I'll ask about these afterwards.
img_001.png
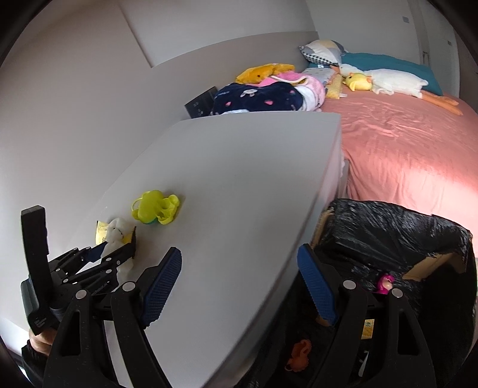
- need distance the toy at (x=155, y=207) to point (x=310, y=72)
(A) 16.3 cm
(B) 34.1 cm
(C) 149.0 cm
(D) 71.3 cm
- C
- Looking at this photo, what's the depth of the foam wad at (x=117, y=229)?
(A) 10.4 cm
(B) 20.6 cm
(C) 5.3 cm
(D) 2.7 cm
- B
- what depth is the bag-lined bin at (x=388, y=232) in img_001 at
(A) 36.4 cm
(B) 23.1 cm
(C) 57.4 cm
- B
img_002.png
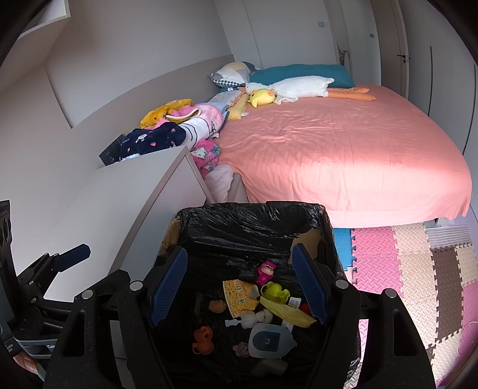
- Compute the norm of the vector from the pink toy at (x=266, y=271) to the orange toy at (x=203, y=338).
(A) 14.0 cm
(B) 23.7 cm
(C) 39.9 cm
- B
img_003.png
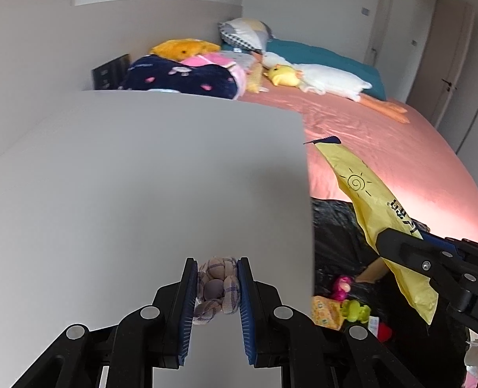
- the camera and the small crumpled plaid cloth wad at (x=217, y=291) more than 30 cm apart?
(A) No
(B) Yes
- A
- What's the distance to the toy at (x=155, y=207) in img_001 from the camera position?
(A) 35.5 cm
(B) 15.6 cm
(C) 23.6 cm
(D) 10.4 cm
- C
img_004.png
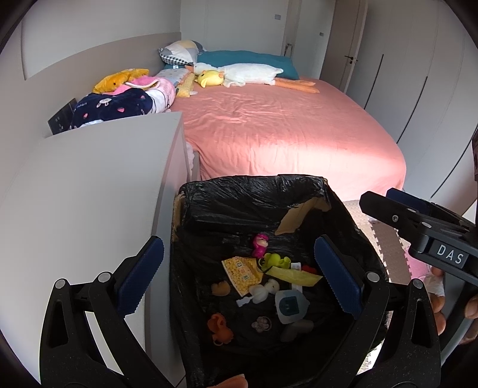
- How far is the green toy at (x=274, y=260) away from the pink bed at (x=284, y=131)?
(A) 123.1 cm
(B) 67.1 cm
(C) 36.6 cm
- B
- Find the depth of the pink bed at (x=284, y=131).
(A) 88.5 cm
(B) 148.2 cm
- A
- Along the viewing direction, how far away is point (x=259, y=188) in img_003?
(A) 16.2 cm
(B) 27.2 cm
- B
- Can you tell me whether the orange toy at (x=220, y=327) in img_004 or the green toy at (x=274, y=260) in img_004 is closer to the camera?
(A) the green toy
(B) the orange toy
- B
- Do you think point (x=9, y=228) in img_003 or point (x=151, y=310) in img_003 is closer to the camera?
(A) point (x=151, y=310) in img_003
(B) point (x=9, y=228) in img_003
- A
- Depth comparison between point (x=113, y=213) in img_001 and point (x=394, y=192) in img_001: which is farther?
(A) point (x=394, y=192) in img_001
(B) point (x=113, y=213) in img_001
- A
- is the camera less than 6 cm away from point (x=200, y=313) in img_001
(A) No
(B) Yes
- A
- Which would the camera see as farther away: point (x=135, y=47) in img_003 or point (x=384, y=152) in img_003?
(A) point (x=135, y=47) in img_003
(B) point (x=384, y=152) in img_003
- B
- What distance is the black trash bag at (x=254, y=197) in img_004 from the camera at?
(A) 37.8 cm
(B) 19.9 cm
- A
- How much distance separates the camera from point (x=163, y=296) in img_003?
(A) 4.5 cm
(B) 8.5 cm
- B
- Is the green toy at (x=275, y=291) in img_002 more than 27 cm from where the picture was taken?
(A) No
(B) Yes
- B
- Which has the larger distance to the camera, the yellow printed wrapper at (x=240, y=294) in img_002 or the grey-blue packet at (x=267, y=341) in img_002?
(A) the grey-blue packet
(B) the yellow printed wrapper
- B
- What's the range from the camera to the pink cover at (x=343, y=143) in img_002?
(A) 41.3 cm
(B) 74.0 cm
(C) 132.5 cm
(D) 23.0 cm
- B
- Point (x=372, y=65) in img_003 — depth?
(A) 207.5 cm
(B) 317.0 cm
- B
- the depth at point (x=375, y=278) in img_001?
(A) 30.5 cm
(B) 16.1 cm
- A
